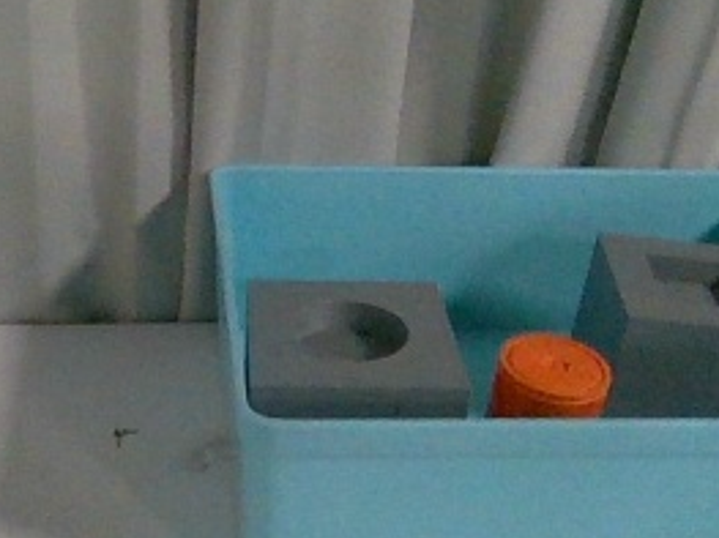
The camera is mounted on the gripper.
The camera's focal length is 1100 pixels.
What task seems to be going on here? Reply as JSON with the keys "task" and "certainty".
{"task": "possibly picking objects out of a bin or placing them into it", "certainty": "low"}
distance camera the spot at (356, 350)
(in inches) Roughly is fine.
19 inches.
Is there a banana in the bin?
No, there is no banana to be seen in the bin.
I want to know how far the cylinder at (556, 375) is from the camera. (in inches) Roughly is fine.
19 inches.
What's the depth of the box at (597, 498) in this frame? (in inches) Roughly is fine.
17 inches.
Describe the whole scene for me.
A light blue plastic bin sits on a pale surface in front of hanging, light-coloured curtains. Inside it are two grey blocks with hollows in their tops and an orange cylindrical object between them. The bin runs out of view on the right.
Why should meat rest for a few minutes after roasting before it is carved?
Resting helps the meat keep more of its juices when it is cut.
